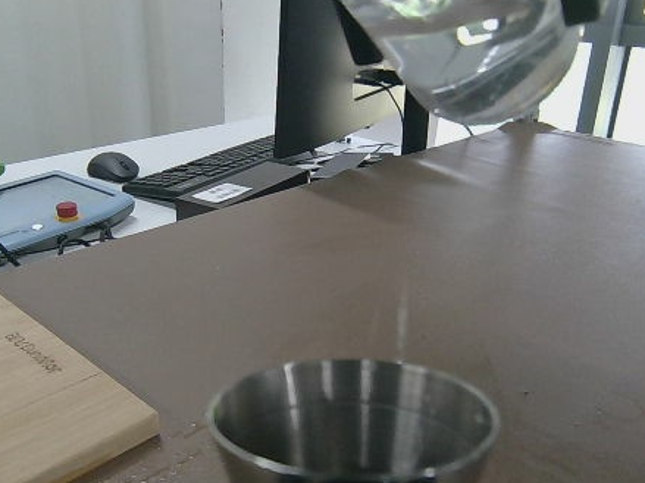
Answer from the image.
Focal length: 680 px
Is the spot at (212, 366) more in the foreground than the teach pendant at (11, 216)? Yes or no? Yes.
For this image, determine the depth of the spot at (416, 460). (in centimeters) 12.8 cm.
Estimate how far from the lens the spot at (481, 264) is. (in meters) 0.687 m.
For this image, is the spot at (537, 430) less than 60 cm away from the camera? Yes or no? Yes.
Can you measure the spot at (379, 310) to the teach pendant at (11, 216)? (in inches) 24.9 in.
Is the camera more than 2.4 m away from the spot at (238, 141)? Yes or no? No.
